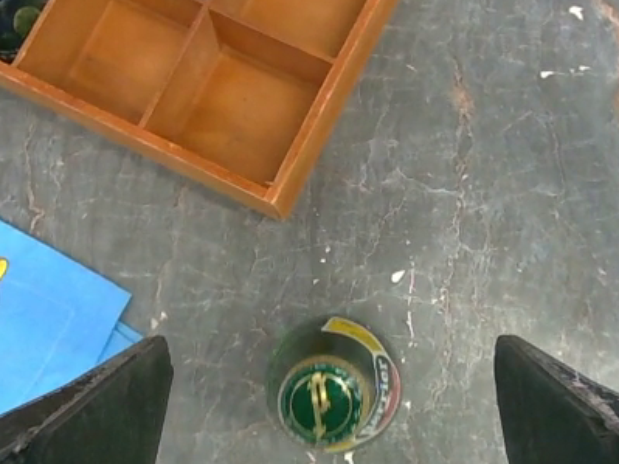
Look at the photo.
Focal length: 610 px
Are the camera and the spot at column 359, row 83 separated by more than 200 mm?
Yep

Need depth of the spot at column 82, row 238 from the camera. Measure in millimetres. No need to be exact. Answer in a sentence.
Seen from the camera, the spot at column 82, row 238 lies at a depth of 386 mm.

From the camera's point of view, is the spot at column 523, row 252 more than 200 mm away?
Yep

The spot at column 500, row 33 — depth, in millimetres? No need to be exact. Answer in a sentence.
The camera is separated from the spot at column 500, row 33 by 390 mm.

